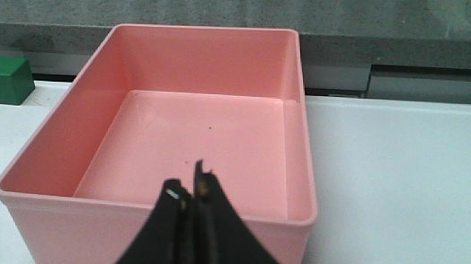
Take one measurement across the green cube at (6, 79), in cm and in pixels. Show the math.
Actual size: about 7.0 cm
Edges: (1, 57), (13, 104)
Apparent size = sqrt((13 - 1)^2 + (104 - 57)^2) = 49 px
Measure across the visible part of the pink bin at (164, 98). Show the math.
Actual size: about 23.9 cm
Edges: (20, 152), (308, 147)
Apparent size = sqrt((308 - 20)^2 + (152 - 147)^2) = 288 px
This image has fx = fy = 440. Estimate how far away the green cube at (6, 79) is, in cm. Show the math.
Distance from the camera = focal length * actual size / apparent size = 440 * 7.0 / 49 = 62.9 cm
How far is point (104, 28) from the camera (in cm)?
60.8
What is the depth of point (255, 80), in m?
0.591
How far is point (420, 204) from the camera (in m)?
0.441
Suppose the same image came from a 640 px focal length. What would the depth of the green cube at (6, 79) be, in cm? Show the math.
Distance from the camera = focal length * actual size / apparent size = 640 * 7.0 / 49 = 91.4 cm
